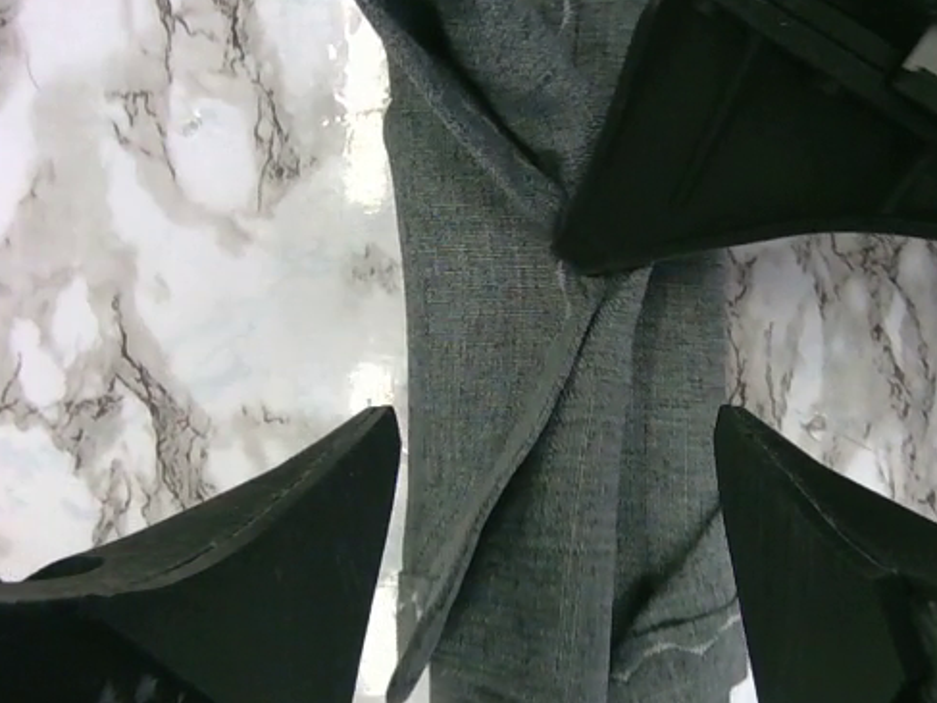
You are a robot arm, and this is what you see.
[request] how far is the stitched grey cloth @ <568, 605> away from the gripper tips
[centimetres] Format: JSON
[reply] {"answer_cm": 6.5}
